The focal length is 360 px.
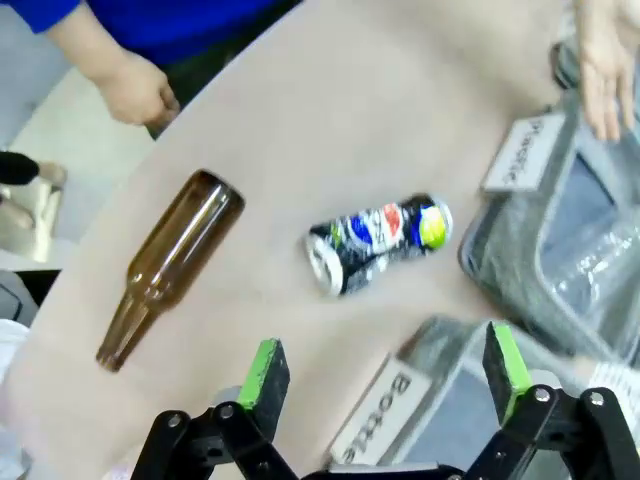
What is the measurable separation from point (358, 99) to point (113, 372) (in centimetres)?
35.9

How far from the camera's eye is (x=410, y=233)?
1.010ft

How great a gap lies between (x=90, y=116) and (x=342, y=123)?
4.370 feet

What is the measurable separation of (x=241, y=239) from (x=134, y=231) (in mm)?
105

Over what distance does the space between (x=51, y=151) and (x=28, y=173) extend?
0.184 metres

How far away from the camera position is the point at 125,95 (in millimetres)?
361

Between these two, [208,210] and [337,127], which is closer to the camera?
[208,210]

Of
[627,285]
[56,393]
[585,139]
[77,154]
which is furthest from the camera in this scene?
[77,154]

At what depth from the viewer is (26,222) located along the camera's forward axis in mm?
1091

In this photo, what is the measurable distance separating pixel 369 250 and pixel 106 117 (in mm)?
1370

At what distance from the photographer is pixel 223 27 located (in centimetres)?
40.4

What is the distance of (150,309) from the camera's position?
0.274 m

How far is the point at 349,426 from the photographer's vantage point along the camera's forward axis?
310mm

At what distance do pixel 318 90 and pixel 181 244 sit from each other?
0.213 meters

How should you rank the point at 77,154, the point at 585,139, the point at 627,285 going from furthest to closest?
the point at 77,154
the point at 585,139
the point at 627,285

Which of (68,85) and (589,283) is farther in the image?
(68,85)

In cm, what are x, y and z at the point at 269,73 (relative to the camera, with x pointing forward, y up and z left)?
(35.3, 18.3, 5.4)

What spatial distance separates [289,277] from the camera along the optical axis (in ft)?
1.086

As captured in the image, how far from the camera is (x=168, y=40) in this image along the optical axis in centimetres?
38.0

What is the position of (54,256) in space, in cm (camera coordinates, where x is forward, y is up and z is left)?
(111.9, -4.2, 101.1)

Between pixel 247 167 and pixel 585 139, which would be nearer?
pixel 247 167

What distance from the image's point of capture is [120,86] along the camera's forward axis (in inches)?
13.79

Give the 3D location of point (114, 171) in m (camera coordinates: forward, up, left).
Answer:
(1.194, 0.279, 0.774)
